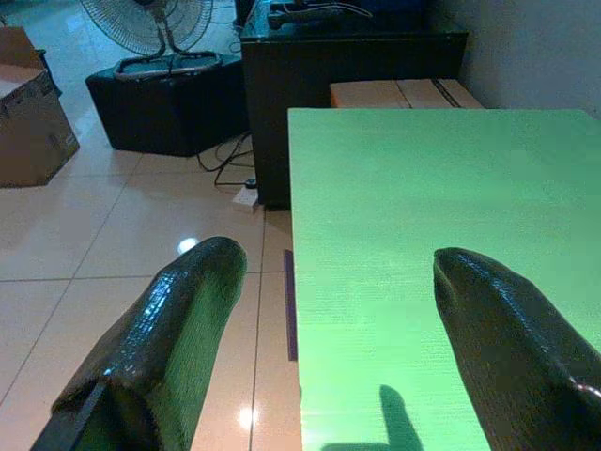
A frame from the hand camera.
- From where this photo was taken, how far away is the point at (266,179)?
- Maybe 106.9 centimeters.
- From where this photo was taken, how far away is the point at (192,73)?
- Maybe 125.6 centimeters.
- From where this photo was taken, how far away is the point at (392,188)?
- Maybe 41.5 centimeters.
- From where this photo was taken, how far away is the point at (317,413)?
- Maybe 23.7 centimeters.
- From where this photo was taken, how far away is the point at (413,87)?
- Maybe 87.4 centimeters.
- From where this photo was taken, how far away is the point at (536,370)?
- Maybe 6.2 centimeters.
